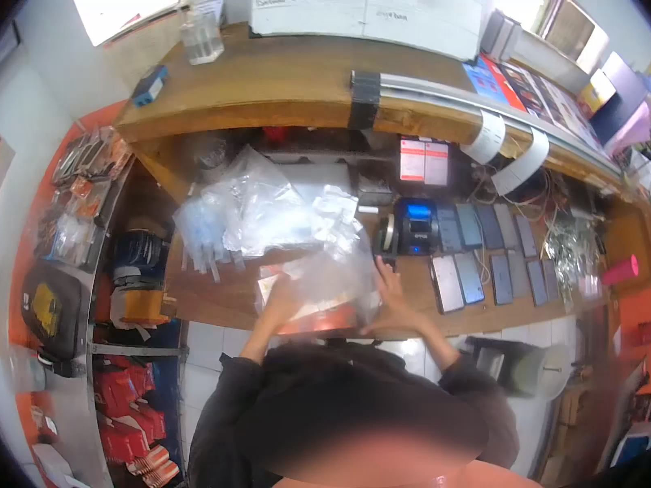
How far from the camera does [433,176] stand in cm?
68.6

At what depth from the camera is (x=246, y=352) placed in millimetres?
447

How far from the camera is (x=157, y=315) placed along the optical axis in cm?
119.4

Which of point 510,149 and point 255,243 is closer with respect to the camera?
point 510,149

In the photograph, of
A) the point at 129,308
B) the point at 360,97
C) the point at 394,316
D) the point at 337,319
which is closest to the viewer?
the point at 360,97

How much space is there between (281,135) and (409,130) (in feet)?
1.48

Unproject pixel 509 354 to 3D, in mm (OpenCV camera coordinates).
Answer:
(904, 555, 906)

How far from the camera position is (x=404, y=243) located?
650 mm

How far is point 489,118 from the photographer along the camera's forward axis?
0.36 m

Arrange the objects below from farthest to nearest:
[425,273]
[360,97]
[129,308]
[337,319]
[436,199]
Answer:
[129,308], [436,199], [425,273], [337,319], [360,97]

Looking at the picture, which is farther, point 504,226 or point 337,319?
point 504,226

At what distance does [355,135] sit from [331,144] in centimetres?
8.3

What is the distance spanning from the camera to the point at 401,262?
0.68 meters

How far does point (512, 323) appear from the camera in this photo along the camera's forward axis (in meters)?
0.63

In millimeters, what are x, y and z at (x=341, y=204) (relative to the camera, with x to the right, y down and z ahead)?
(45, -112, 713)

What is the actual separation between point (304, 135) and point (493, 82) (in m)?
0.58

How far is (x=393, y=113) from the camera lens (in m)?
0.38

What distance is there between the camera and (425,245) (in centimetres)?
65.1

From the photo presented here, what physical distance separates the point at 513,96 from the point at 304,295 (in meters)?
0.71

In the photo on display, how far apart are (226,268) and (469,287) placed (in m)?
0.70

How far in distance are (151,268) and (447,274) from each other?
1488mm

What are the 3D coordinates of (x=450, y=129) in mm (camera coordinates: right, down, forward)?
(229, -209, 384)

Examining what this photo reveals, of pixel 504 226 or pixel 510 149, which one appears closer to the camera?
pixel 510 149
